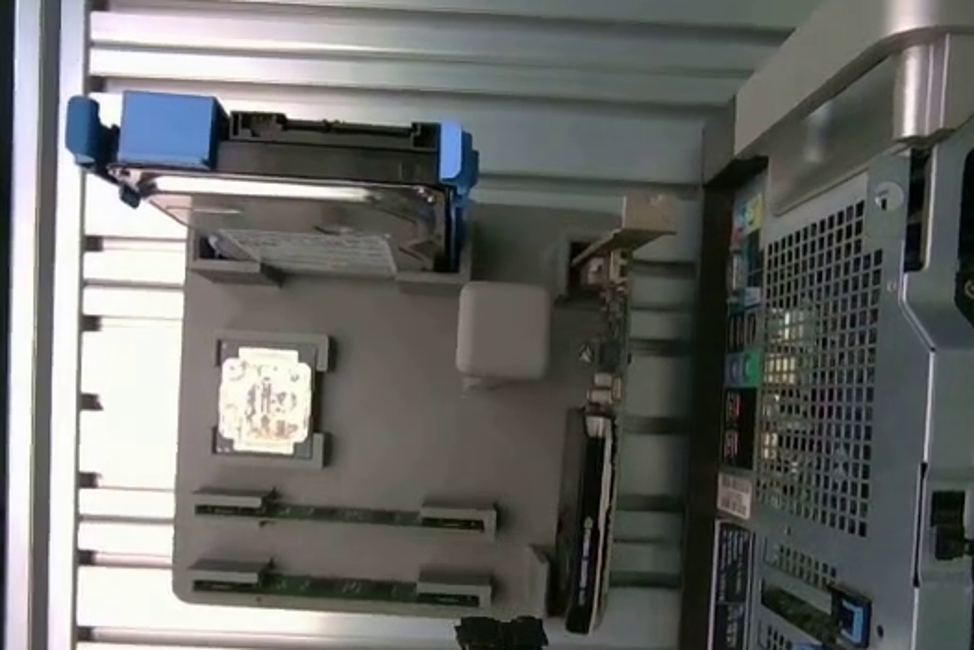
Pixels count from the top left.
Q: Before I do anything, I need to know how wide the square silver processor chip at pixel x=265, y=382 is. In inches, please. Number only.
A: 1.7
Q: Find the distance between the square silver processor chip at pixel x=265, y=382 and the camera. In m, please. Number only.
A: 0.347
